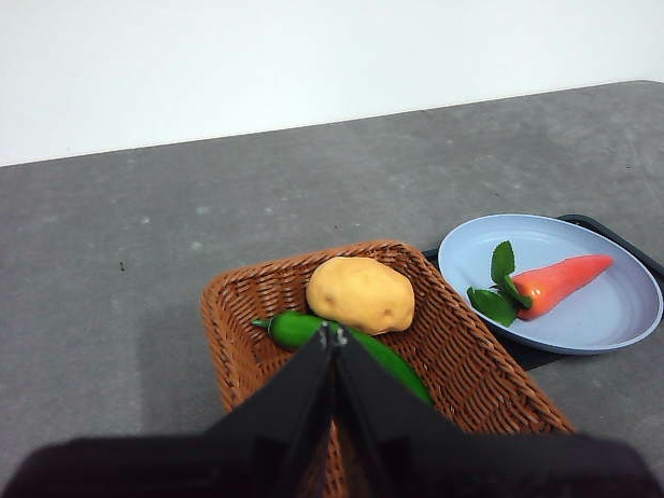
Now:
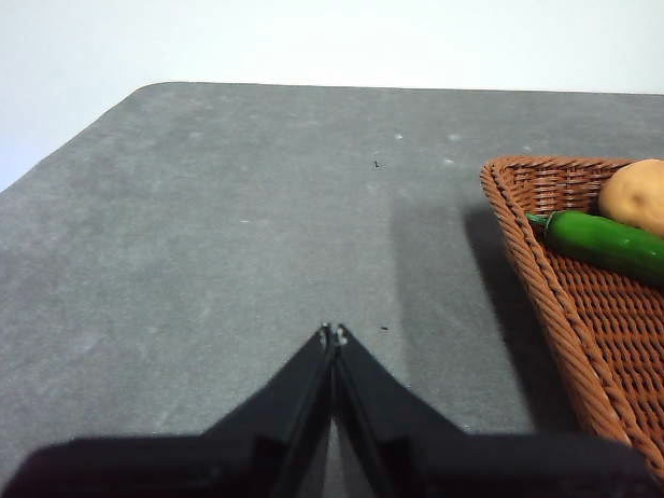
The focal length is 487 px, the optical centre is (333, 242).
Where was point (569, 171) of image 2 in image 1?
[282, 273]
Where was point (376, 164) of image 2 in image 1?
[121, 267]
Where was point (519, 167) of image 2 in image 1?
[238, 281]
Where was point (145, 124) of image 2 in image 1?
out of view
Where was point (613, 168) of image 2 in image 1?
[317, 262]
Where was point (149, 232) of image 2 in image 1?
out of view
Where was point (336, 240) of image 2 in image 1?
[79, 390]
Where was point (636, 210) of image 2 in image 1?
[330, 308]
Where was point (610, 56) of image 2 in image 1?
[334, 90]
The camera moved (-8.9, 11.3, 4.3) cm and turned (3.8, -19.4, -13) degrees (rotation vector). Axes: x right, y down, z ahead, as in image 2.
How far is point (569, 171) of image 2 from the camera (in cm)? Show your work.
Match in image 1: (282, 273)
Lens distortion: small
Corrected for the turn = (282, 273) rotated by (-3.8, 19.4, 13) degrees = (438, 313)
Shift in y = 313 − 171 = 142 px
Pixels from centre = 313 − 242 = 71 px
Depth = (focal length × move down − pixels from centre × move ahead) / shift = (487 × 11.3 − 71 × 4.3) / 142 = (5503.1 − 305.3) / 142 = 5197.8 / 142 = 36.6 cm
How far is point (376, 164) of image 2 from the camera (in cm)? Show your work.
Match in image 1: (121, 267)
Lens distortion: small
Corrected for the turn = (121, 267) rotated by (-3.8, 19.4, 13) degrees = (293, 269)
Shift in y = 269 − 164 = 105 px
Pixels from centre = 269 − 242 = 27 px
Depth = (focal length × move down − pixels from centre × move ahead) / shift = (487 × 11.3 − 27 × 4.3) / 105 = (5503.1 − 116.1) / 105 = 5387 / 105 = 51.3 cm
